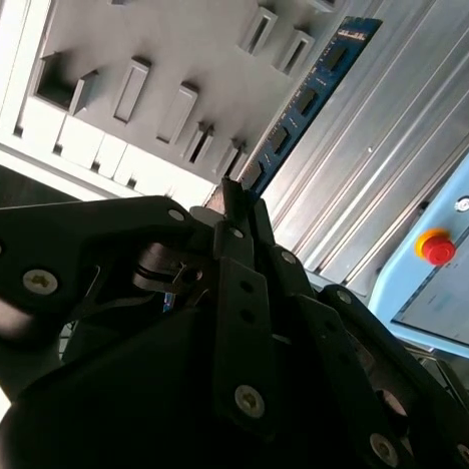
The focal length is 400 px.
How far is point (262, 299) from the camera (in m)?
0.097
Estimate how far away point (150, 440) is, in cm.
6.1
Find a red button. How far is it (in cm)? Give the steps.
Pixel: (439, 250)
Endpoints: (427, 239), (449, 261)
Span in pixels = √((449 - 427)² + (261 - 239)²) = 31 px
Physical span ≈ 3.0 cm
Distance from the camera = focal length · physical span / span in pixels = 400 · 3.0 / 31 = 38.7 cm
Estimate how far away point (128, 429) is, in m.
0.061
